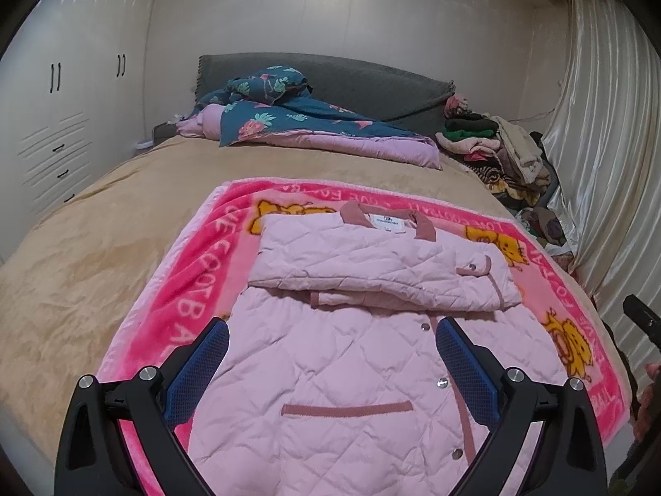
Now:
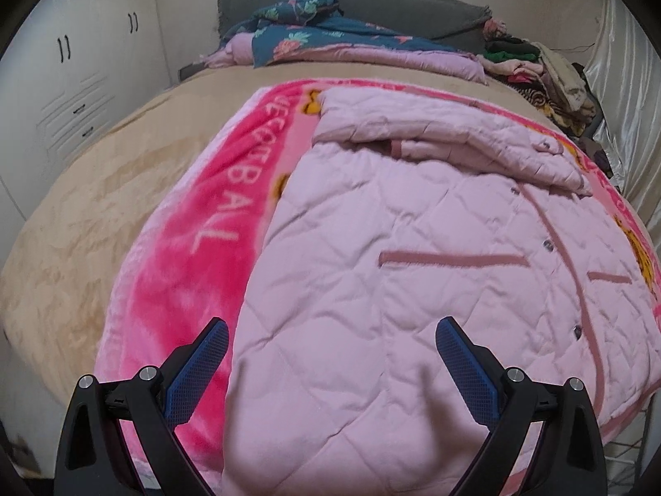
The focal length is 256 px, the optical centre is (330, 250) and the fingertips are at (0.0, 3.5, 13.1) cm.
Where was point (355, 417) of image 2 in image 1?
out of view
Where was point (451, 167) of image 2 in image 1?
[364, 311]
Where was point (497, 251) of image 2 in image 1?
[381, 401]
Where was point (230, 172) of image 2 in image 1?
[180, 304]
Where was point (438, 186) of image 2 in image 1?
[345, 338]
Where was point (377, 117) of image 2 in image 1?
[300, 270]
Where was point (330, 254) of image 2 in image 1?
[248, 405]
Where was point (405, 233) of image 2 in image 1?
[305, 388]
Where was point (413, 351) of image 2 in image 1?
[298, 473]
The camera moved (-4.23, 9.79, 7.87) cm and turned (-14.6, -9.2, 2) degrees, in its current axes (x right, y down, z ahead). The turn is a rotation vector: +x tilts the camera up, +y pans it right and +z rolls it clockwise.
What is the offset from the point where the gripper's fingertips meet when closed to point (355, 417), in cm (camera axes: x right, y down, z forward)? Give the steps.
In image 1: out of view, so can't triangulate
Estimated depth ≈ 11.7 cm
Right of the camera ≈ 1.4 cm
Down from the camera ≈ 9.1 cm
From the fingertips = (right, down, depth) - fingertips = (1.4, 9.1, 11.7) - (0.0, 3.5, 13.1) = (1.4, 5.6, -1.4) cm
Would the fingertips close on that exact spot? no
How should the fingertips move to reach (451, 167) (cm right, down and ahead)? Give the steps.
In image 1: (364, 311)
Lens distortion: too large to triangulate
Estimated depth ≈ 28.1 cm
Right of the camera ≈ 15.1 cm
Down from the camera ≈ -10.5 cm
From the fingertips = (right, down, depth) - fingertips = (15.1, -10.5, 28.1) - (0.0, 3.5, 13.1) = (15.1, -14.0, 15.0) cm
Would the fingertips close on that exact spot? no
